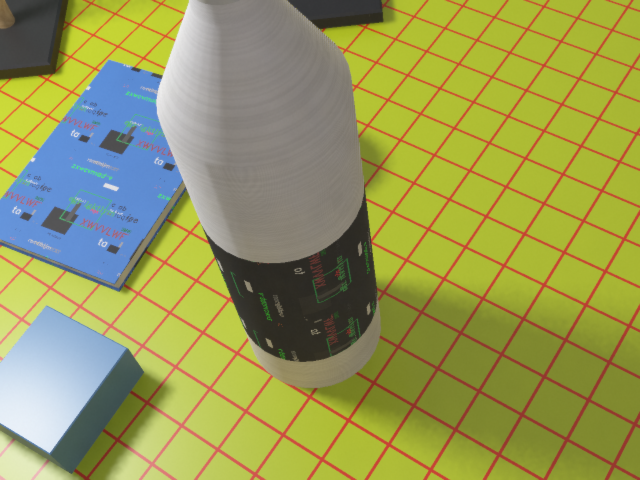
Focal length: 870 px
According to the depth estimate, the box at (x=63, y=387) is 538 mm from the camera.
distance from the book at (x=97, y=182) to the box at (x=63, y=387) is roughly 179 mm
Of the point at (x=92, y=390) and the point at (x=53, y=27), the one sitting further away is the point at (x=53, y=27).
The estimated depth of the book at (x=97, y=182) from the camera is 657 mm.
